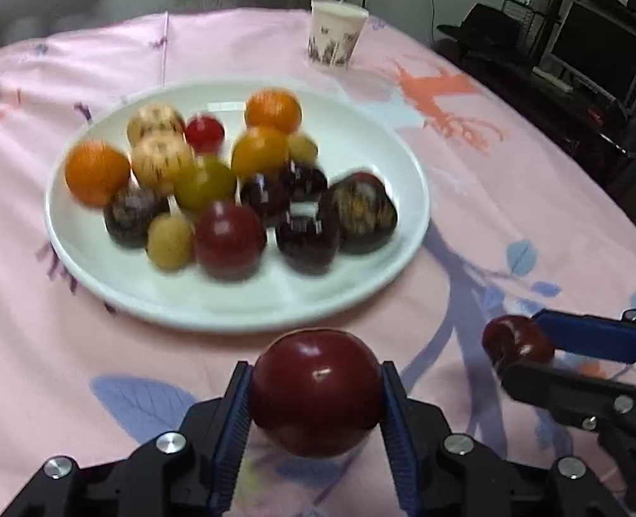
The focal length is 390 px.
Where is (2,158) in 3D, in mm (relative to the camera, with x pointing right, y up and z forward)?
(-286, 94, 257)

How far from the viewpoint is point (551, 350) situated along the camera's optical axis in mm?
134

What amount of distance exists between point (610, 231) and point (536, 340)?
277 mm

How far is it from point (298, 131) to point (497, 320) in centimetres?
23.6

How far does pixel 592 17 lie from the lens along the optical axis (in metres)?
0.950

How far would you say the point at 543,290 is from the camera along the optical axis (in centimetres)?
24.8

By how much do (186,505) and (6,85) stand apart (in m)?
0.559

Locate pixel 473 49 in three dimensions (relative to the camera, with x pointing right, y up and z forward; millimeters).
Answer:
(506, 682, 1056)

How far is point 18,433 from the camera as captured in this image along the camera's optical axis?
5.18 inches

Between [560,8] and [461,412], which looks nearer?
[461,412]

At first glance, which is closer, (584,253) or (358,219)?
(358,219)

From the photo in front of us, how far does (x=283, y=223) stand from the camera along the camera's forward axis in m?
0.208

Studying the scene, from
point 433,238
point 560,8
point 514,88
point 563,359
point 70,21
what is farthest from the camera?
point 560,8

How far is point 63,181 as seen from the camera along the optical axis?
0.694 ft

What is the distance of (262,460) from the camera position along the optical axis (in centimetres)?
15.3

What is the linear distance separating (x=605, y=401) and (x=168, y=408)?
179mm

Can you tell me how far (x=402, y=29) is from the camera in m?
1.158

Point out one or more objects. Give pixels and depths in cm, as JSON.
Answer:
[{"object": "monitor", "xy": [604, 42], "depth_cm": 94.9}, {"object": "paper cup", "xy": [336, 33], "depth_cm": 40.5}, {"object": "large dark red plum", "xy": [317, 398], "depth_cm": 9.2}, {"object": "white plate", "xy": [377, 282], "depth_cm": 18.7}]
